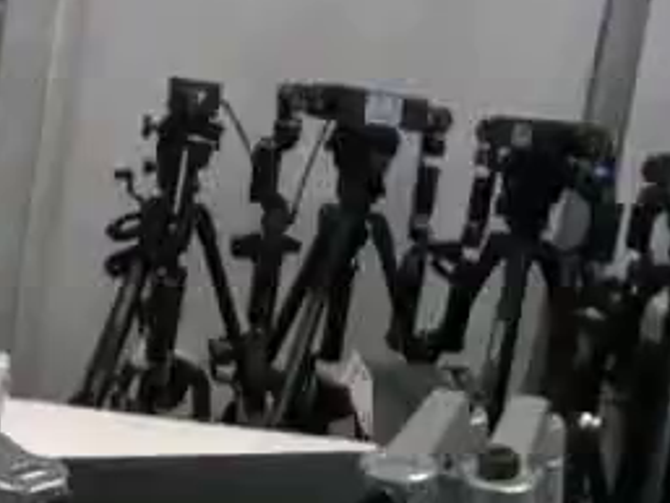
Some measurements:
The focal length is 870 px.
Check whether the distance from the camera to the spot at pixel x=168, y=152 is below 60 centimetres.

No.

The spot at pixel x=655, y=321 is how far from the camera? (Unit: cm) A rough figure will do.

Roughly 145 centimetres.

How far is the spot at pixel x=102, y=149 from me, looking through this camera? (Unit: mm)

Roughly 1547 millimetres.

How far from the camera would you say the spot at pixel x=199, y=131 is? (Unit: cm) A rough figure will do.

Roughly 109 centimetres.

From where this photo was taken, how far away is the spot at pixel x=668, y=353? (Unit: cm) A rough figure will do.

Roughly 137 centimetres.

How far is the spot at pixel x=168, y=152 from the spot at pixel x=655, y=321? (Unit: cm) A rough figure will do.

Roughly 80 centimetres.

